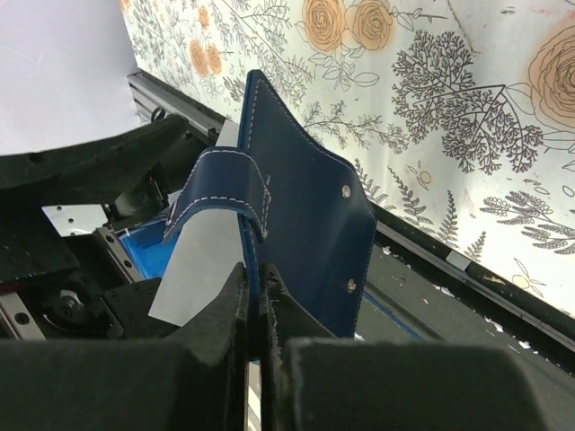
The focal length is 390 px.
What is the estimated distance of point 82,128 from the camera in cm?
69.4

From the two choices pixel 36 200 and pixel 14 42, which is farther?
pixel 14 42

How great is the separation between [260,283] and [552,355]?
0.601 feet

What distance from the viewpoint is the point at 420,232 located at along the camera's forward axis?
0.859ft

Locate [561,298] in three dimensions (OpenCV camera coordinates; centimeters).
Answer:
(13.1, 4.0, 19.5)

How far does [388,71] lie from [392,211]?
9.1cm

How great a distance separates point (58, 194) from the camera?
0.628ft

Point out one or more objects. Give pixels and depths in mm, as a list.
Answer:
- card holder [314,224]: 183 mm

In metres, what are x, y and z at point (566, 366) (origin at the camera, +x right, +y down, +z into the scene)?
(0.144, 0.078, 0.210)

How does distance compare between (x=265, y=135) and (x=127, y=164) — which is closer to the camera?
(x=265, y=135)

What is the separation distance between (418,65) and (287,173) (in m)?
0.096

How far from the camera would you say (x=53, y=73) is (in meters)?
0.626

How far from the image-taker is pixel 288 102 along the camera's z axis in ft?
1.025

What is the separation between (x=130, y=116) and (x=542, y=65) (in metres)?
0.722

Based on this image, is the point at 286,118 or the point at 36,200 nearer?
the point at 286,118

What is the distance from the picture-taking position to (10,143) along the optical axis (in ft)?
2.074

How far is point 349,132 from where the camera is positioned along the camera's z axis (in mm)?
269

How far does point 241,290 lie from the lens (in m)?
0.109
